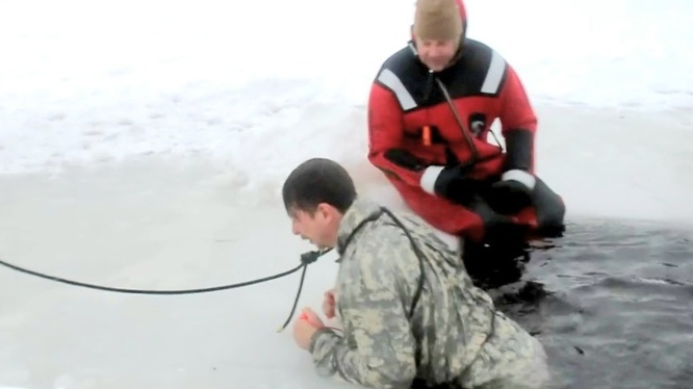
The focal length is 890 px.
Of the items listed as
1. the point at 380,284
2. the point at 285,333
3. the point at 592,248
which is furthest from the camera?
the point at 592,248

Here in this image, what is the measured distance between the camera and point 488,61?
12.0ft

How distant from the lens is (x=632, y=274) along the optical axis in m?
3.32

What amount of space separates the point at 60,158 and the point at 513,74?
8.17ft

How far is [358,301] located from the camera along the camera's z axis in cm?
238

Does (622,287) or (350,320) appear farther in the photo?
(622,287)

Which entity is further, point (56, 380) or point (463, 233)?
point (463, 233)

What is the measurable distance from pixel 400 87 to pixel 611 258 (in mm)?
1070

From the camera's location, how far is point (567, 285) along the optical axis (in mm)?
3243

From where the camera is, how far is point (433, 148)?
12.4 ft

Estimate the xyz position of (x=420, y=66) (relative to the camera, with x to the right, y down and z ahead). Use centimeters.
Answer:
(30, -52, 365)

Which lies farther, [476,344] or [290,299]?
[290,299]

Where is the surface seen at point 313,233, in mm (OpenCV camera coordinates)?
(-91, 108, 2463)

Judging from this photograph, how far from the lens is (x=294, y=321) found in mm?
2951

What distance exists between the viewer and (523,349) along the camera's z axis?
8.42 ft

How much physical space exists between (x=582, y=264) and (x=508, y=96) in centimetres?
77

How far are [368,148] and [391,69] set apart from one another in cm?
67

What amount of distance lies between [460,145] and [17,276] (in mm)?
1853

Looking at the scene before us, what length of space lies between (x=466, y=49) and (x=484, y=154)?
1.46ft

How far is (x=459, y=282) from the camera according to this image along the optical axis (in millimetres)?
2494

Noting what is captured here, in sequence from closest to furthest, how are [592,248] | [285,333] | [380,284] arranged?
[380,284] < [285,333] < [592,248]

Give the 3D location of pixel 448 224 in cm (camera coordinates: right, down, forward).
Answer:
(42, 12, 369)

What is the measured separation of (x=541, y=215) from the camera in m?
3.66
